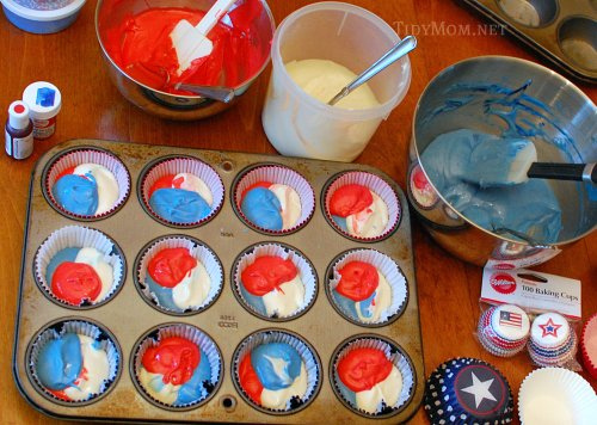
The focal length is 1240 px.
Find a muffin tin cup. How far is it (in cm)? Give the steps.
Position in the image: (84, 331)
Edge pixels: (28, 352), (121, 357)
Apparent span = sqrt((121 - 28)^2 + (357 - 352)^2) = 93 px
True span: about 7.1 cm
Distance from the camera = focal length * true span / apparent span = 1240 * 7.1 / 93 = 94.7 cm
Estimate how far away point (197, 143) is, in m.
1.070
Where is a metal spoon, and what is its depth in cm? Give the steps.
Position in the image: (377, 67)
Edge pixels: (328, 104), (416, 38)
Apparent span = sqrt((416 - 328)^2 + (104 - 38)^2) = 110 px
True span: about 8.9 cm
Distance from the camera = focal length * true span / apparent span = 1240 * 8.9 / 110 = 100.3 cm
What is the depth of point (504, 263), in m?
1.040
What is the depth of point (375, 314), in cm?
101.8
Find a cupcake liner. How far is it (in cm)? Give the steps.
Position in the image: (189, 336)
Edge pixels: (133, 351), (222, 369)
Apparent span = sqrt((222 - 133)^2 + (369 - 351)^2) = 91 px
True span: about 7.1 cm
Distance from the camera = focal length * true span / apparent span = 1240 * 7.1 / 91 = 96.7 cm
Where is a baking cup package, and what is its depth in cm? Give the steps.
Position in the image: (529, 336)
Edge pixels: (479, 322), (577, 347)
Apparent span = sqrt((577 - 479)^2 + (347 - 322)^2) = 101 px
True span: about 8.3 cm
Distance from the camera = focal length * true span / apparent span = 1240 * 8.3 / 101 = 101.9 cm
